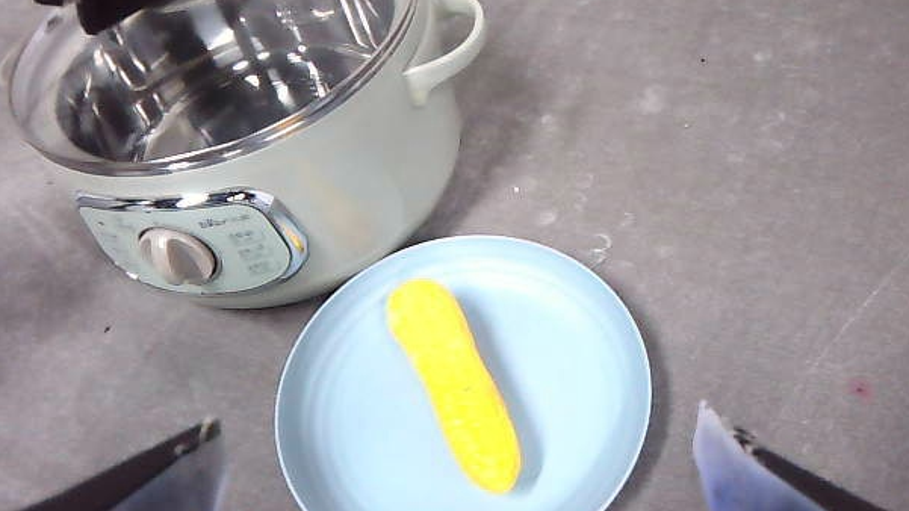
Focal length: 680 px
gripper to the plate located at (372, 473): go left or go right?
Should be left.
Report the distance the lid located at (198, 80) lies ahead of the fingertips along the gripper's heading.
Approx. 397 millimetres.
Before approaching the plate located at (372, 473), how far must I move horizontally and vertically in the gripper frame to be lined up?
The in-plane displacement from the gripper axis to the plate located at (372, 473) amounts to 49 millimetres left and 141 millimetres down.
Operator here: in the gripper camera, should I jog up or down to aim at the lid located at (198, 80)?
It has to go up to point at the lid located at (198, 80).
